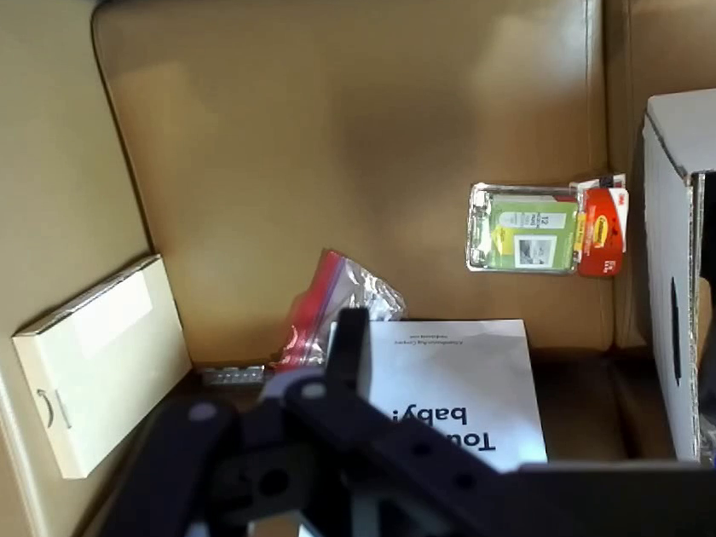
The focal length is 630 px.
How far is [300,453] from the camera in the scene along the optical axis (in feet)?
0.37

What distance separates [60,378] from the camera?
65.3 centimetres

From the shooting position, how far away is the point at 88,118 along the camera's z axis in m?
0.76

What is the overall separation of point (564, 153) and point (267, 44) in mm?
349

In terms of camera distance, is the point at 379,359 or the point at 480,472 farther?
the point at 379,359

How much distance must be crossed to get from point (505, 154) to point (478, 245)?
4.11 inches

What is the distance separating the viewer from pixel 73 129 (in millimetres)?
736

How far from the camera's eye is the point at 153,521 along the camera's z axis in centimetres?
8.6

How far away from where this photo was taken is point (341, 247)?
738 millimetres

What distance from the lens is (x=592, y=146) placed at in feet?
2.23

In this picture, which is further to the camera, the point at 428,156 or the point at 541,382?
the point at 541,382

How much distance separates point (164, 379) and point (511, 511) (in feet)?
2.63

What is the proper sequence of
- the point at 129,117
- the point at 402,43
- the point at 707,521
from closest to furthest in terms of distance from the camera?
1. the point at 707,521
2. the point at 402,43
3. the point at 129,117

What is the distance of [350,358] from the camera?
0.428ft

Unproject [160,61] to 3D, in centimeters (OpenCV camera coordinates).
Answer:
(-22.5, -23.9, 75.4)

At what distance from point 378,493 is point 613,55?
672 millimetres

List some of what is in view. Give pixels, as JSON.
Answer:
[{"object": "plastic bag", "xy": [341, 305]}, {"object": "box", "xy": [668, 305]}]

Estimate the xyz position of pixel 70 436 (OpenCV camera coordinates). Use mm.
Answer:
(-285, 169, 662)
